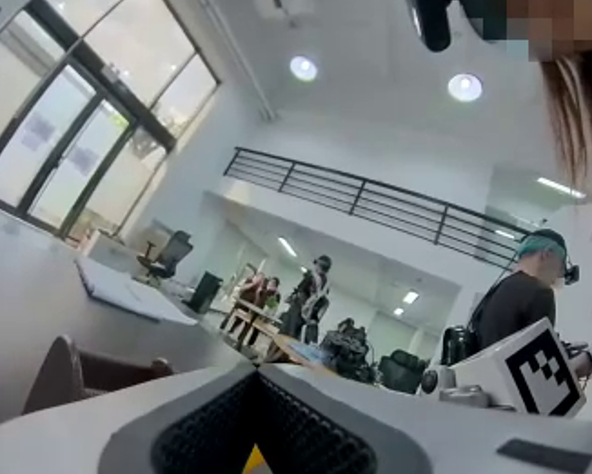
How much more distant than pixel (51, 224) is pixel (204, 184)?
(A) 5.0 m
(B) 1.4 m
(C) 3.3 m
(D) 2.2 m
(D) 2.2 m

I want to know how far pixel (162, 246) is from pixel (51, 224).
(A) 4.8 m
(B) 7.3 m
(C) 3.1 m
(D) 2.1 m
(D) 2.1 m

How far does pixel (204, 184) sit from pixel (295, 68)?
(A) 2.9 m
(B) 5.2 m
(A) 2.9 m

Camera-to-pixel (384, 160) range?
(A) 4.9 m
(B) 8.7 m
(A) 4.9 m

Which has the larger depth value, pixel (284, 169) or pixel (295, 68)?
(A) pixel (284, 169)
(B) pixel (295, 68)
(A) pixel (284, 169)

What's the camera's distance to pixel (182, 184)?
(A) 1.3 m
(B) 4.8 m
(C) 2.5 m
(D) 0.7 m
(B) 4.8 m

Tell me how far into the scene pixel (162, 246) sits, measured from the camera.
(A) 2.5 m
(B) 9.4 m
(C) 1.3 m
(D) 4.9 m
(D) 4.9 m

